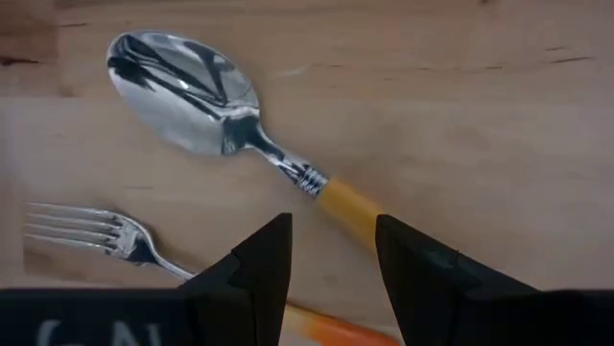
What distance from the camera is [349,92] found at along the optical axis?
0.12 m

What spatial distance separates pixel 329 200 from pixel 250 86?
0.06m

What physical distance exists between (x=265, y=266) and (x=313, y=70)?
0.08m

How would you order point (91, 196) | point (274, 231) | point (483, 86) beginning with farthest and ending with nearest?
point (91, 196) > point (483, 86) > point (274, 231)

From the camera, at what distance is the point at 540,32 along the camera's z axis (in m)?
0.10

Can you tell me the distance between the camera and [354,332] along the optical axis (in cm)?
12.7

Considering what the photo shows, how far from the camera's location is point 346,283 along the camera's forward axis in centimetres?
12.8

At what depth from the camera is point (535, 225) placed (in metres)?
0.11

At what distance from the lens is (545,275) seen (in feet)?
0.37

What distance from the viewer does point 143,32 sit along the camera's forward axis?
0.13 metres

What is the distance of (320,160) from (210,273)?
0.229 ft

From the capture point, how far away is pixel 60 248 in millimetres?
154

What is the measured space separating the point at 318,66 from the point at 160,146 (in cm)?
7.7

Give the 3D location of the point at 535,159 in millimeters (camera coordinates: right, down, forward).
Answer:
(80, -6, 109)

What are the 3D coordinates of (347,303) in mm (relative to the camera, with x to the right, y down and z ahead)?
(16, 53, 129)

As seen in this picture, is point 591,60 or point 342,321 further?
point 342,321

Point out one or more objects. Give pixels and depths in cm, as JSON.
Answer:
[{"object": "spoon", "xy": [207, 111], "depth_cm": 12.7}, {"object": "fork", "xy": [129, 239], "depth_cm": 14.4}]

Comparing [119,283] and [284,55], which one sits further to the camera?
[119,283]
